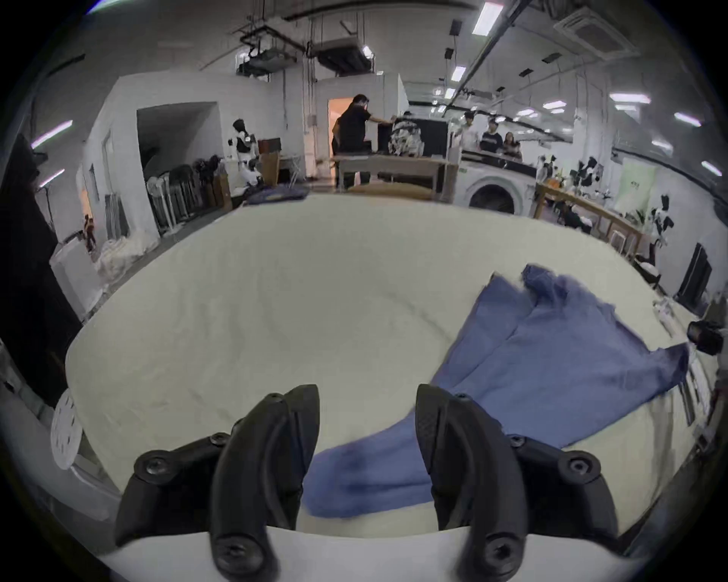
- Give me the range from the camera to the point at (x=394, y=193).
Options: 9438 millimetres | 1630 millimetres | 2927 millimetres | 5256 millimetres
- 1630 millimetres
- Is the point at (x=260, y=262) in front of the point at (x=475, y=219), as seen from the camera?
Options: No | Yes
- Yes
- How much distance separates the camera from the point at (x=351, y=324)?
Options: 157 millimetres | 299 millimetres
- 299 millimetres
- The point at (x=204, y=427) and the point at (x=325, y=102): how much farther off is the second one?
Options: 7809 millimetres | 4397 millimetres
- 4397 millimetres
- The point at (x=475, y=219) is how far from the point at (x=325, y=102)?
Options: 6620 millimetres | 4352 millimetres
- 6620 millimetres
